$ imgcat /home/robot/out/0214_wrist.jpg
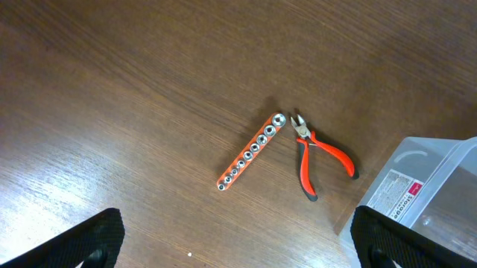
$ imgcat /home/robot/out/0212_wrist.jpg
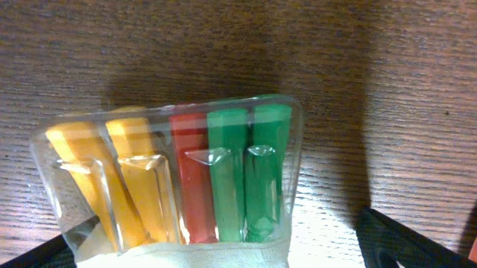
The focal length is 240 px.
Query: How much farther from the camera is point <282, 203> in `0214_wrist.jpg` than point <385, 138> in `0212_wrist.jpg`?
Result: 22.9 cm
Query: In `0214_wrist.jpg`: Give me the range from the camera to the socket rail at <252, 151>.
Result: ~29.5 cm
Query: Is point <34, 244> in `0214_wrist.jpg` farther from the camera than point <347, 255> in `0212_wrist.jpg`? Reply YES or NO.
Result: YES
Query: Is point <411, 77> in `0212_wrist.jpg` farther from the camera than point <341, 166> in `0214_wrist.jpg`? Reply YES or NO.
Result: NO
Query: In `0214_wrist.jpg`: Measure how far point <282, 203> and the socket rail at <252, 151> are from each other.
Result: ~8.4 cm
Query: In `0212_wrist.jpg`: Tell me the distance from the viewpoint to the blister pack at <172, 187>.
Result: ~7.1 cm
